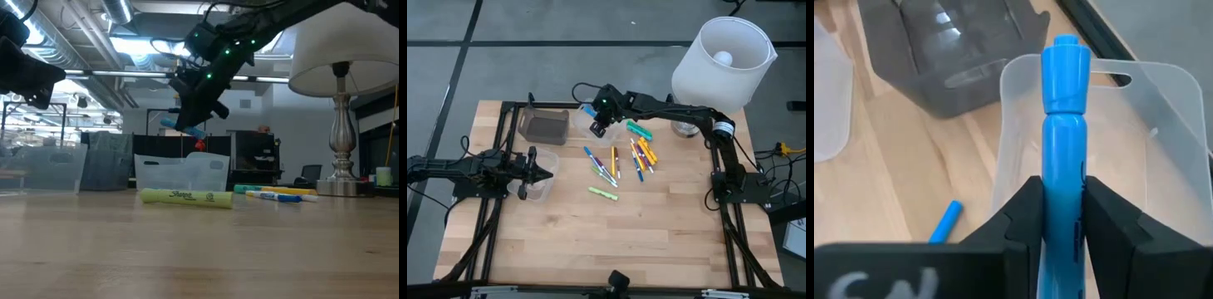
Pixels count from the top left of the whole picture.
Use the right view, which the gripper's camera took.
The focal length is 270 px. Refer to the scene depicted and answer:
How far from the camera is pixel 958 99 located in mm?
250

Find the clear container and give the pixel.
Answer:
(1121,157)

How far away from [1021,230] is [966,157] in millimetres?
206

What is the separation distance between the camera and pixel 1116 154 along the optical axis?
249 mm

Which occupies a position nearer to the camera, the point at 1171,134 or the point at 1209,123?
the point at 1171,134

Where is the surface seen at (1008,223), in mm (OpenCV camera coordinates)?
(-1, 18, 67)

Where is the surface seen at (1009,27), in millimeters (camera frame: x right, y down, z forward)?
(-4, -141, 310)

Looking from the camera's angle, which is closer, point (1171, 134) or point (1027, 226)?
point (1027, 226)

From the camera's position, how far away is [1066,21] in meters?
0.306

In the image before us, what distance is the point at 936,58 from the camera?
30.5 cm

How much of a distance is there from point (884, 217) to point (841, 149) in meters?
0.085

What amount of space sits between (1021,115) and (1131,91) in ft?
0.347

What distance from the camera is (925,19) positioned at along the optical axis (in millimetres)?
323

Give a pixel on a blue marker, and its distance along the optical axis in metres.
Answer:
[1064, 125], 0.096 metres

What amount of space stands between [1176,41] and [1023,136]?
1362 millimetres

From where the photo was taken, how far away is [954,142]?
27.0 centimetres

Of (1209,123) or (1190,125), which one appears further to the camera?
(1209,123)

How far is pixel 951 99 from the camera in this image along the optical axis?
246 millimetres

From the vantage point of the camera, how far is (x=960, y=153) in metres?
0.266
